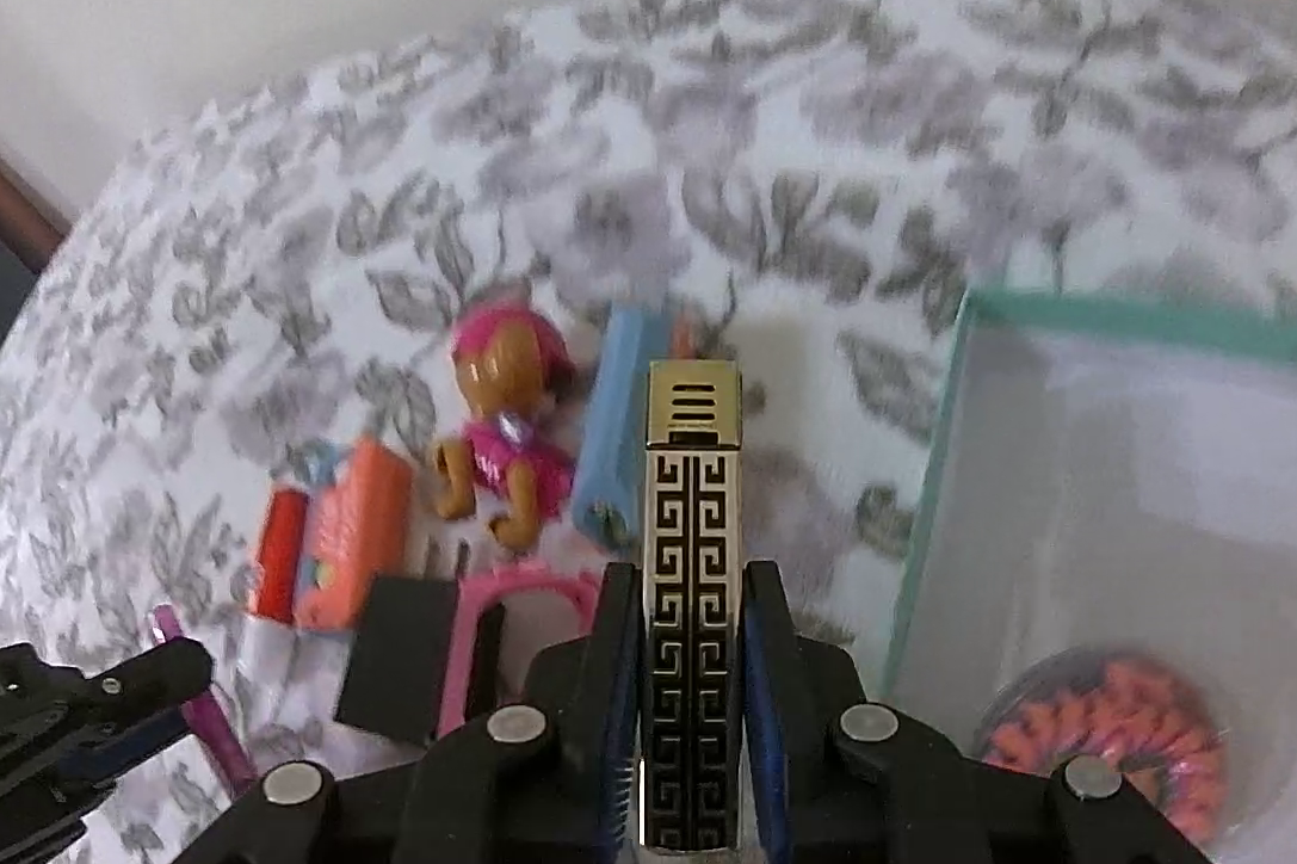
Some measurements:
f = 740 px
> is the gold-and-black patterned lighter at (691, 489) thinner than 3 centimeters across
Yes
> Could you estimate how far the gold-and-black patterned lighter at (691, 489) is from the camera? A rough figure will do. Tell me briefly.
Maybe 11 centimeters.
